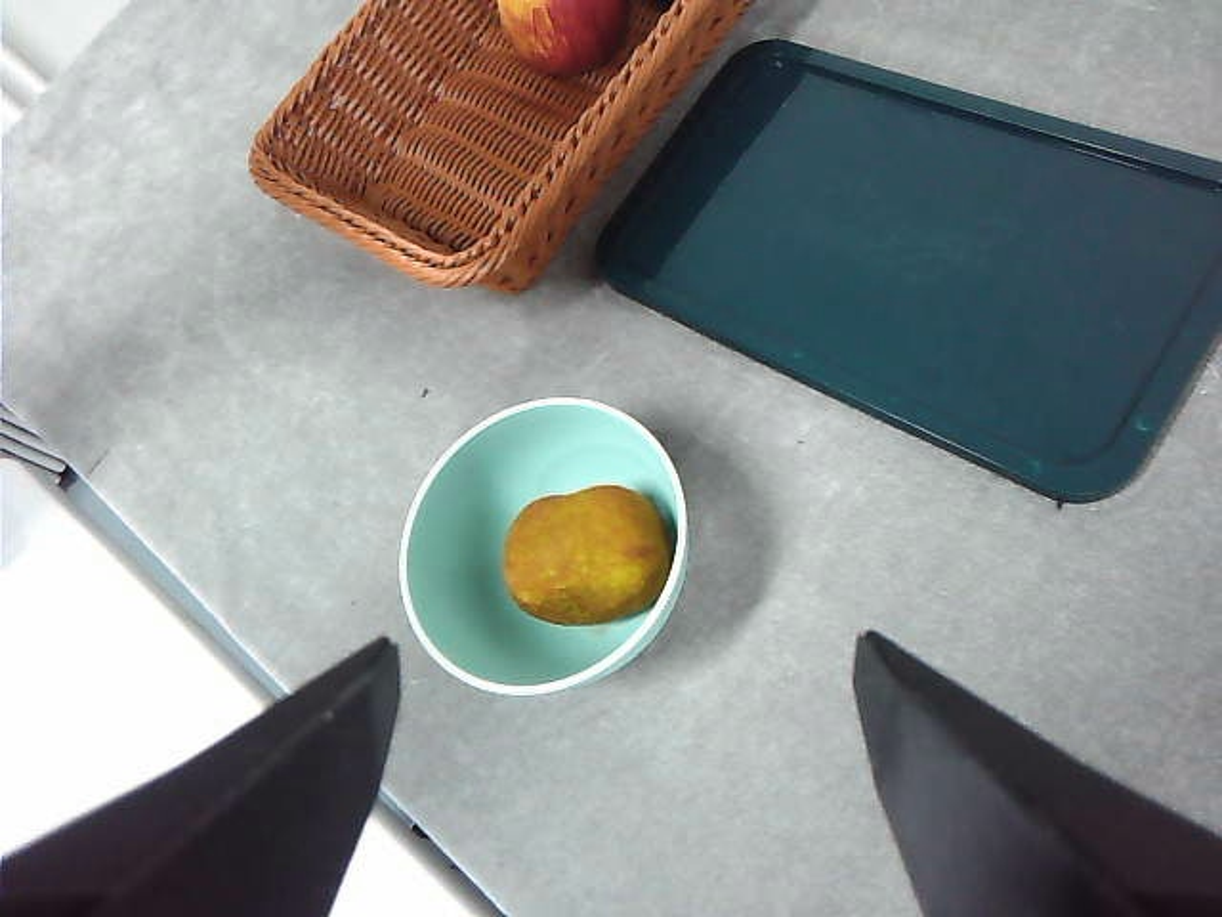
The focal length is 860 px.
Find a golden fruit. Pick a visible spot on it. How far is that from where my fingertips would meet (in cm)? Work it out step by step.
Where the fingertips would meet: at (633, 662), depth ≈ 12.3 cm
Golden fruit: at (587, 554), depth ≈ 33.6 cm
Ahead = object depth - fingertip depth = 33.6 - 12.3 = 21.3 cm
Right of the fingertips ≈ -1.6 cm
Down from the fingertips ≈ 0.9 cm
Total distance = sqrt(ahead^2 + right^2 + down^2) = sqrt(21.3^2 + (-1.6)^2 + 0.9^2) = 21.4 cm
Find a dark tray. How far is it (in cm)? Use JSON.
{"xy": [917, 251], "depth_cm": 39.1}
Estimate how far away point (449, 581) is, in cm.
35.6
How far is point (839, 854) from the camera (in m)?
0.312
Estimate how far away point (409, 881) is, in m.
0.357
